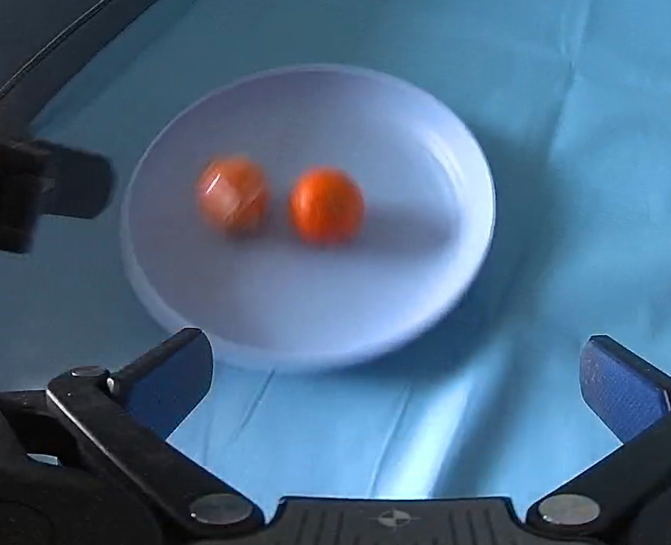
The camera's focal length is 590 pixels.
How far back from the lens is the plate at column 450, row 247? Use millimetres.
Approx. 289 mm
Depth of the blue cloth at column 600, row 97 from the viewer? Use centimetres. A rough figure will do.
Approx. 35 cm
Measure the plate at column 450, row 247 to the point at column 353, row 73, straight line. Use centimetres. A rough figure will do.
Approx. 13 cm
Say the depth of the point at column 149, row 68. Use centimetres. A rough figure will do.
Approx. 38 cm
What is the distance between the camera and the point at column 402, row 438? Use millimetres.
Approx. 251 mm
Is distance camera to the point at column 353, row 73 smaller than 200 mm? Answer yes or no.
No
